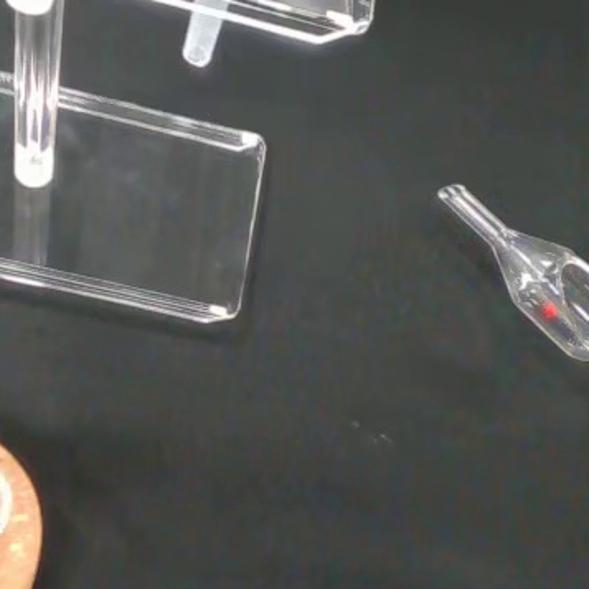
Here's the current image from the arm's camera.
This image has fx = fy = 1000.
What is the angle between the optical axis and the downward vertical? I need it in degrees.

28

